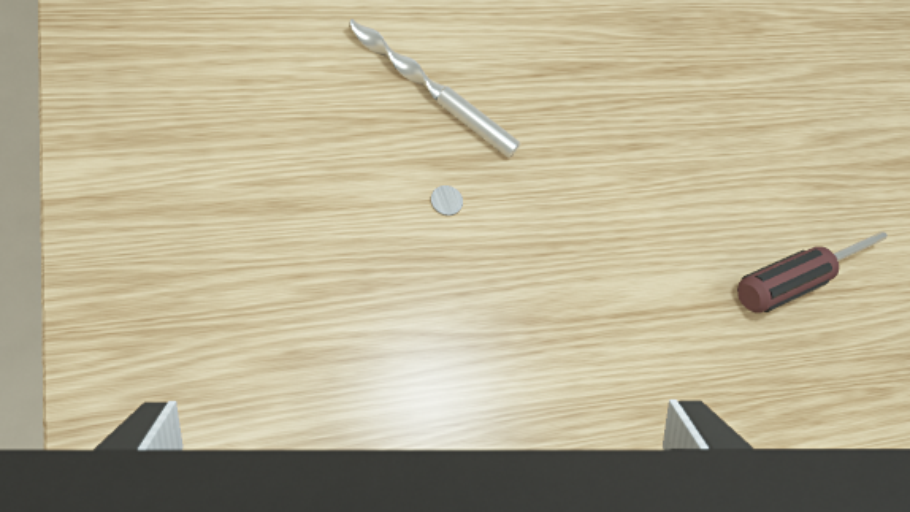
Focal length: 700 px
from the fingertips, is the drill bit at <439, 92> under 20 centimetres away no
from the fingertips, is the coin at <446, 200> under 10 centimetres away no
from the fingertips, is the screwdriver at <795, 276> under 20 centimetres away no
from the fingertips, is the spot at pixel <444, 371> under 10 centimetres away no
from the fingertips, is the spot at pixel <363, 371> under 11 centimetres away no
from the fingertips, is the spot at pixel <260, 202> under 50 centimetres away yes
